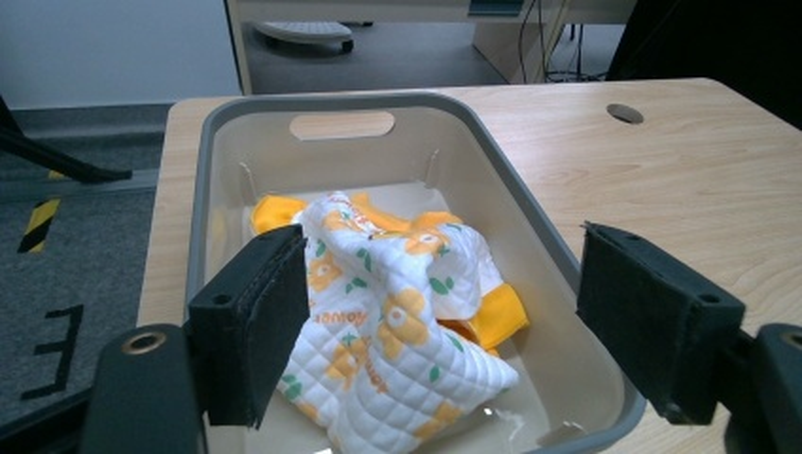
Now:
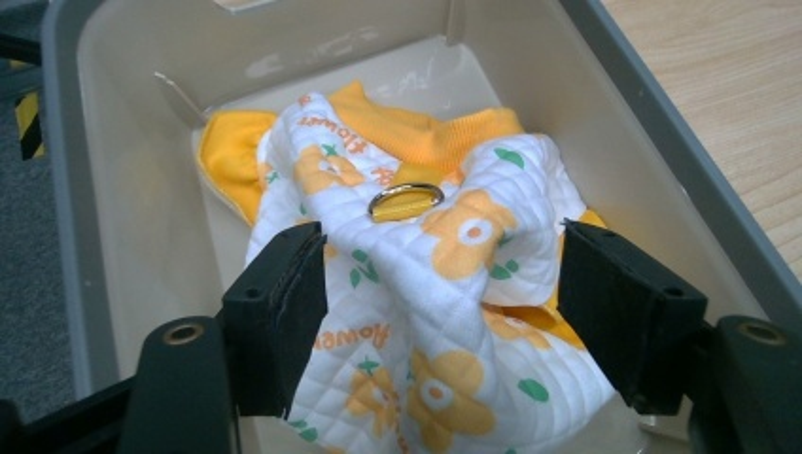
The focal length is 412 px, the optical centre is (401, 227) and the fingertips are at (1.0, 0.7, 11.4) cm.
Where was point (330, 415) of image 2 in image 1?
[313, 375]
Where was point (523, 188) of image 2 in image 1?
[458, 236]
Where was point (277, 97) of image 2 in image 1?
[311, 195]
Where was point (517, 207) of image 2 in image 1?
[453, 239]
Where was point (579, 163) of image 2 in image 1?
[501, 257]
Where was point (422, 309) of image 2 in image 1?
[395, 268]
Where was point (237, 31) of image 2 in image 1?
[299, 152]
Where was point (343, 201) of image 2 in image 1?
[351, 235]
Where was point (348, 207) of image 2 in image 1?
[355, 237]
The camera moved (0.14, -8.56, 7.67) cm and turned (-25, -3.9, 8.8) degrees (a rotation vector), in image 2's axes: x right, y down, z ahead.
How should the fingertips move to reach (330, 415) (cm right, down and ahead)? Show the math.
Same point in image 1: (313, 375)
Lens distortion: small
Corrected for the turn = (313, 375) rotated by (25, 3.9, -8.8) degrees = (355, 198)
Parallax in y = 198 - 415 = -217 px
Pixels from centre = 198 - 227 = -29 px
Depth = (focal length × move down - pixels from centre × move ahead) / parallax = (412 × (-8.56) - (-29) × 7.67) / (-217) = (-3526.72 - (-222.43)) / (-217) = -3304.29 / (-217) = 15.2 cm
Right of the camera = (x - centre x) × depth / focal length = (330 - 401) × 15.2 / 412 = -2.6 cm
Down from the camera = (y - centre y) × depth / focal length = (415 - 227) × 15.2 / 412 = 6.9 cm
From the fingertips = (right, down, depth) - fingertips = (-2.6, 6.9, 15.2) - (1.0, 0.7, 11.4) = (-3.6, 6.2, 3.8) cm
If I closed now, would that point be between the fingertips? no
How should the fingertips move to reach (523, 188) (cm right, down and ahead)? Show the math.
Same point in image 1: (458, 236)
Lens distortion: small
Corrected for the turn = (458, 236) rotated by (25, 3.9, -8.8) degrees = (480, 33)
Parallax in y = 33 - 188 = -155 px
Pixels from centre = 33 - 227 = -194 px
Depth = (focal length × move down - pixels from centre × move ahead) / parallax = (412 × (-8.56) - (-194) × 7.67) / (-155) = (-3526.72 - (-1487.98)) / (-155) = -2038.74 / (-155) = 13.2 cm
Right of the camera = (x - centre x) × depth / focal length = (523 - 401) × 13.2 / 412 = 3.9 cm
Down from the camera = (y - centre y) × depth / focal length = (188 - 227) × 13.2 / 412 = -1.2 cm
From the fingertips = (right, down, depth) - fingertips = (3.9, -1.2, 13.2) - (1.0, 0.7, 11.4) = (2.9, -1.9, 1.8) cm
If I closed now, would that point be between the fingertips? no
